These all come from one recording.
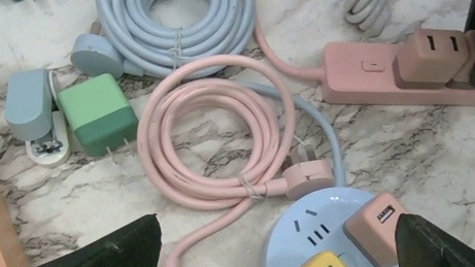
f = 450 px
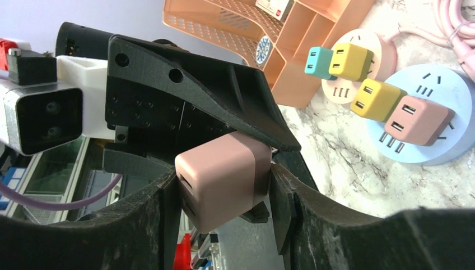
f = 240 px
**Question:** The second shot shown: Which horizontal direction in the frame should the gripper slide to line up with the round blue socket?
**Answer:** right

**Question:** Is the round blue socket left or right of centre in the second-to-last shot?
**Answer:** right

